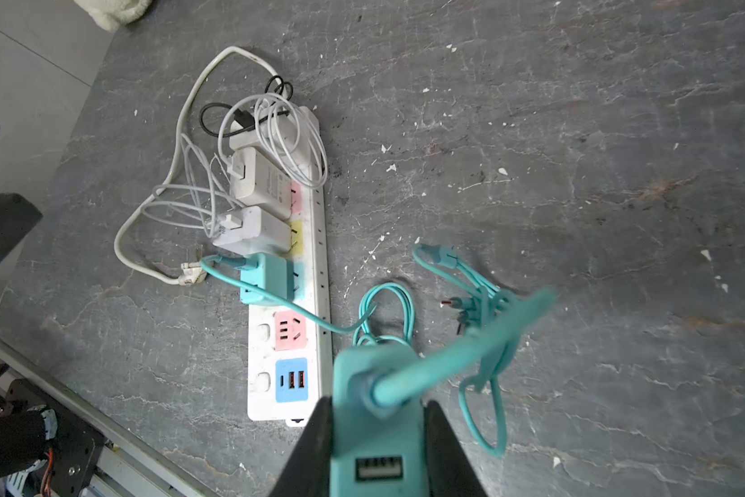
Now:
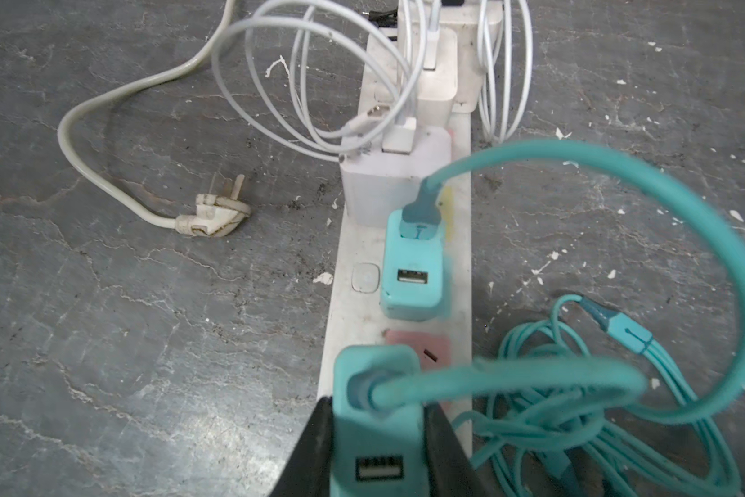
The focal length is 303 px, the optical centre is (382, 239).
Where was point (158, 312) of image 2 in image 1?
[183, 330]
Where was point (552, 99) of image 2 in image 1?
[378, 123]
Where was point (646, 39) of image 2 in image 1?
[445, 43]
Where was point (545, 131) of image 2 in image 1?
[375, 150]
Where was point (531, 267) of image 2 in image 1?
[368, 250]
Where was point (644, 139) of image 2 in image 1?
[440, 132]
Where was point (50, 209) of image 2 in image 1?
[125, 289]
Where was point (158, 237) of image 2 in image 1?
[175, 290]
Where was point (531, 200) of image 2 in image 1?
[367, 204]
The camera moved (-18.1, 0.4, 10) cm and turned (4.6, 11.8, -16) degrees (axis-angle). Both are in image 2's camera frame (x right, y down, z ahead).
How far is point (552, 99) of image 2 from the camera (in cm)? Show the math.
Match in image 1: (378, 123)
Lens distortion: small, but non-square pixels can throw off triangulation
Depth by eye ≈ 24.5 cm
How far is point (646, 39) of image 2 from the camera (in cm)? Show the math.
Match in image 1: (445, 43)
Lens distortion: small, but non-square pixels can throw off triangulation
Depth by eye ≈ 26.2 cm
